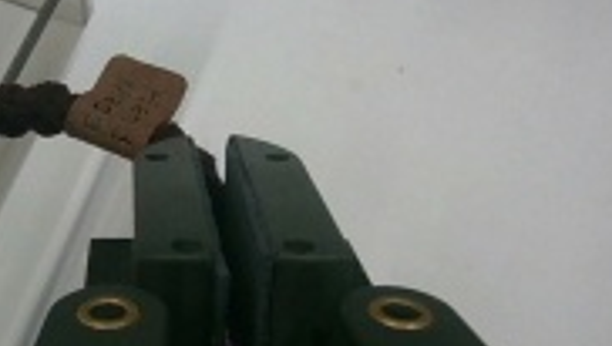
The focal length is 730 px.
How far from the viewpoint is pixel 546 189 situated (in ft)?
0.738

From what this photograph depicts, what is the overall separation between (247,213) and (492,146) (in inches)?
6.00

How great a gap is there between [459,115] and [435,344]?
0.168 meters

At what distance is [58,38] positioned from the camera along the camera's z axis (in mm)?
184

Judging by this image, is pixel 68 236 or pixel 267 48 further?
pixel 267 48

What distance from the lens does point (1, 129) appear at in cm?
9.8

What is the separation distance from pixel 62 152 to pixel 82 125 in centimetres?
11.9

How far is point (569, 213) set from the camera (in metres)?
0.222

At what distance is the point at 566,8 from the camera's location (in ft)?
0.851

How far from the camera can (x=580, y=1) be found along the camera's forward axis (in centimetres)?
26.1

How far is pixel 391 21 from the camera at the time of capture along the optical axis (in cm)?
24.9

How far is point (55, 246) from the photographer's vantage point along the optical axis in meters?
0.196

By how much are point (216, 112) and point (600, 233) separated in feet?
0.369

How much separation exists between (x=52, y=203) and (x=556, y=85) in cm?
15.7

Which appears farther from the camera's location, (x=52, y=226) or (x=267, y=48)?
(x=267, y=48)

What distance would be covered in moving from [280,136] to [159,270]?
14.7 centimetres

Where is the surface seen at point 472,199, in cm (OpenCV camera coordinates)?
(4.5, 0.8, 22.0)

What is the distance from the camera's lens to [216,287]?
7.9 centimetres

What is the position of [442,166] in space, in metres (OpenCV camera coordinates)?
(0.038, -0.002, 0.224)

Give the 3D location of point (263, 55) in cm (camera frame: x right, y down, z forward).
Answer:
(-1.5, -3.7, 23.7)
